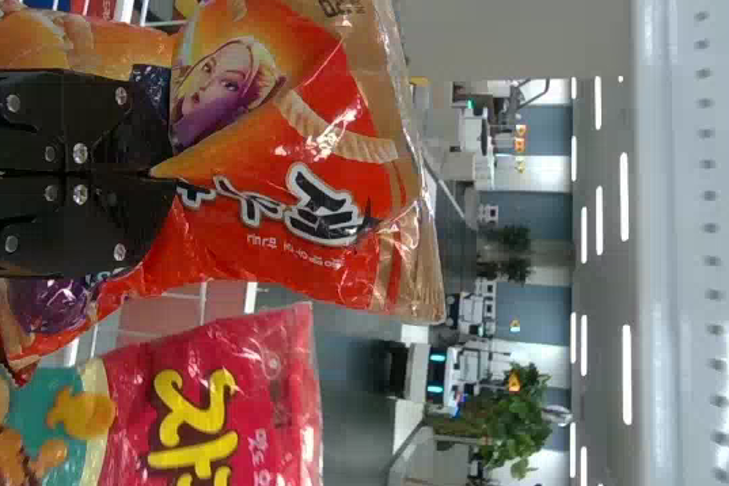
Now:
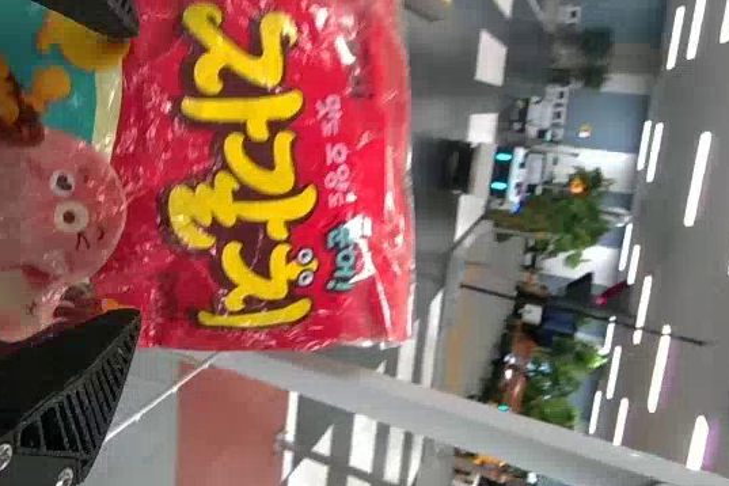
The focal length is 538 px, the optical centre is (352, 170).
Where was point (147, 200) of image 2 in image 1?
out of view
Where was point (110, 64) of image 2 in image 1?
[99, 433]
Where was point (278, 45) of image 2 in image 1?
[222, 397]
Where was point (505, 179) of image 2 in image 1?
[441, 382]
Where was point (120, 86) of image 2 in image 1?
[104, 450]
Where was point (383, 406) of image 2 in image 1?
out of view
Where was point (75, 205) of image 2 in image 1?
out of view
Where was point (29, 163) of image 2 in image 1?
out of view
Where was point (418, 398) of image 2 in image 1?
out of view
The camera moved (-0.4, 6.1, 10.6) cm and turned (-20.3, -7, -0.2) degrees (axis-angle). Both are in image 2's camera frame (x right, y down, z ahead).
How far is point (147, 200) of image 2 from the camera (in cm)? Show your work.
In image 1: out of view, so can't triangulate
Estimated depth: about 18.3 cm
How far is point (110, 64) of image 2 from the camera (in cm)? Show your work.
In image 1: (99, 433)
Lens distortion: small
Without the rotation = (99, 433) rotated by (20.3, 7, 0.2) degrees = (195, 217)
Parallax in y = 217 - 64 = 153 px
Pixels from centre = 217 - 170 = 47 px
Depth = (focal length * move down - pixels from centre * move ahead) / parallax = (538 * 6.1 - 47 * 10.6) / 153 = (3281.8 - 498.2) / 153 = 2783.6 / 153 = 18.2 cm
